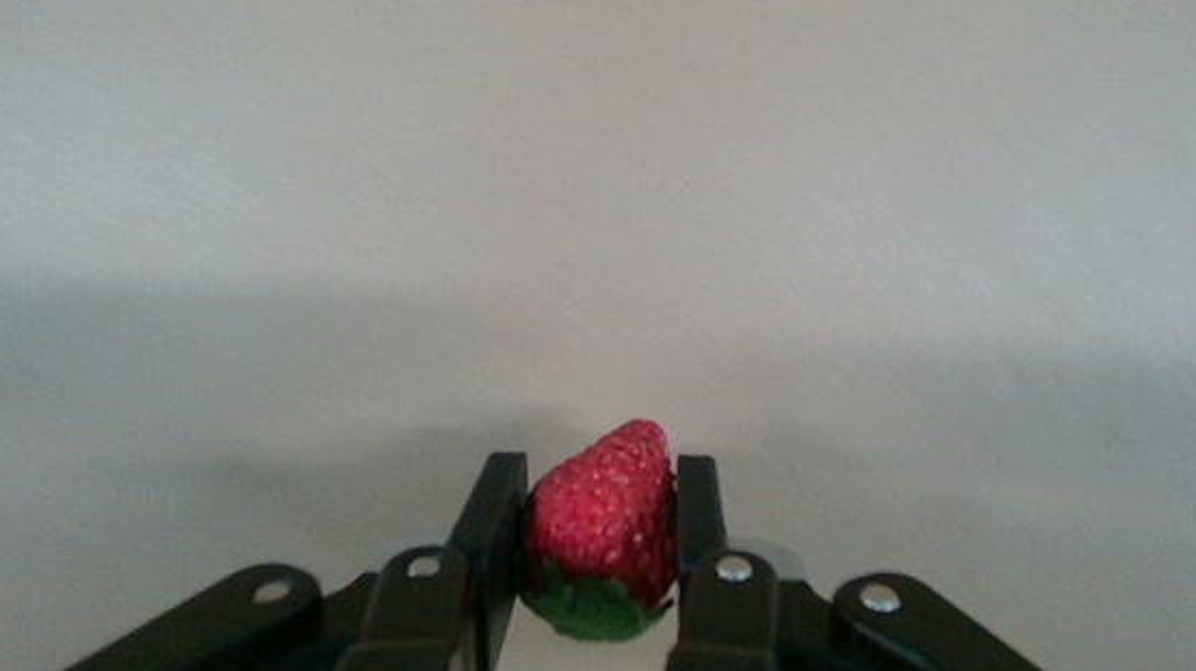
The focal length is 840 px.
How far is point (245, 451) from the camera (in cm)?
20.1
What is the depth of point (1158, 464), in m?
0.21
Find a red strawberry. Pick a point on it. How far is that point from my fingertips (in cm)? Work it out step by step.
Where the fingertips would meet: pixel (599, 536), depth ≈ 16.4 cm
Red strawberry: pixel (599, 514), depth ≈ 13.7 cm
Forward = object depth − fingertip depth = 13.7 − 16.4 = -2.7 cm
Right of the fingertips ≈ 0.2 cm
Down from the fingertips ≈ -1.4 cm
Total distance = √(forward² + right² + down²) = √((-2.7)² + 0.2² + (-1.4)²) = 3.0 cm
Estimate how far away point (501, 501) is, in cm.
14.1
